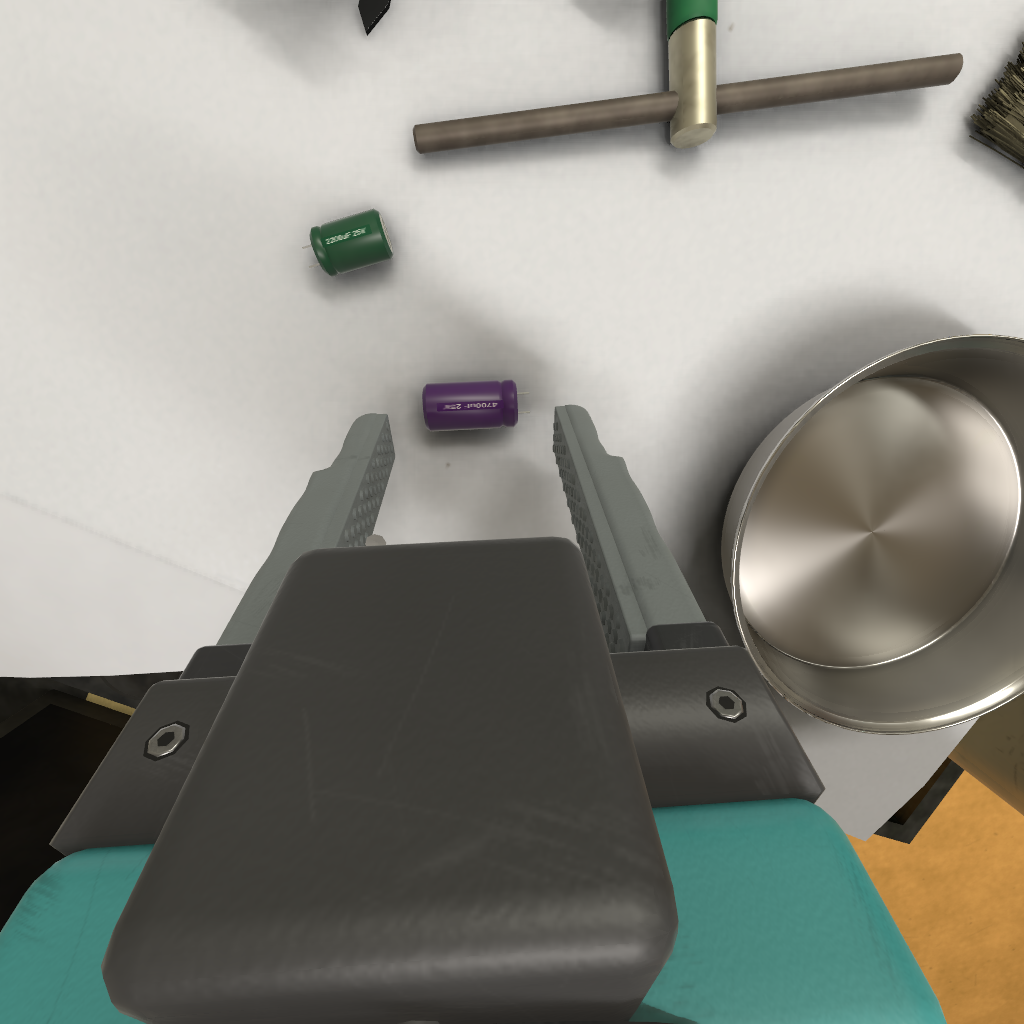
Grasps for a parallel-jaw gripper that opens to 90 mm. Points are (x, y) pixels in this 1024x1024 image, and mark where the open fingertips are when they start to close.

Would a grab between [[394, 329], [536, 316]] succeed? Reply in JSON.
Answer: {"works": false, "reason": "misses"}

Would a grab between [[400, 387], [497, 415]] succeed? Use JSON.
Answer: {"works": false, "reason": "finger_hits_object"}

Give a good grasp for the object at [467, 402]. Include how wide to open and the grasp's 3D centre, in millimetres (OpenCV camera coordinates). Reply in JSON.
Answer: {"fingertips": [[468, 351], [472, 455]], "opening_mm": 40, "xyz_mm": [-16, -42, 188]}

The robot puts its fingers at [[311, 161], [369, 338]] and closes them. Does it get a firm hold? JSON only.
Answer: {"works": true}

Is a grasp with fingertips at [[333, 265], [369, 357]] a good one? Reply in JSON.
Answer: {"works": false, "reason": "finger_hits_object"}

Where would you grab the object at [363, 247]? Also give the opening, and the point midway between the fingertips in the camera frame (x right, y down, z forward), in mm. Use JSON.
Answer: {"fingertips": [[338, 192], [374, 303]], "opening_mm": 38, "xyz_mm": [-57, -96, 174]}

